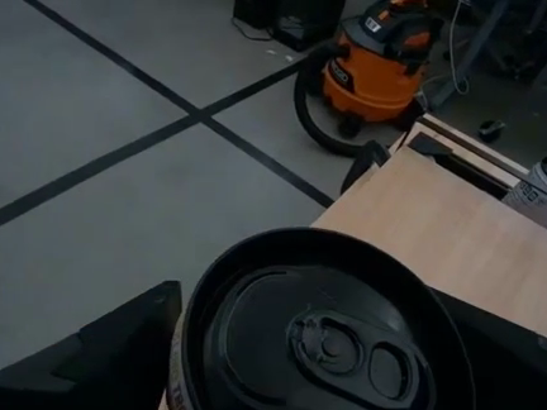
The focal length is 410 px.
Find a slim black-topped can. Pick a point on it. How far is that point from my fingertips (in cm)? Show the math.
Where the fingertips would meet: pixel (296, 303), depth ≈ 11.0 cm
Slim black-topped can: pixel (322, 365), depth ≈ 7.6 cm
Ahead = object depth - fingertip depth = 7.6 - 11.0 = -3.4 cm
Right of the fingertips ≈ 0.2 cm
Down from the fingertips ≈ 0.6 cm
Distance = sqrt(ahead^2 + right^2 + down^2) = sqrt((-3.4)^2 + 0.2^2 + 0.6^2) = 3.5 cm
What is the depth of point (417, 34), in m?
1.964
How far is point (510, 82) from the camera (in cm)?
310.0
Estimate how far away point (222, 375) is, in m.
0.075
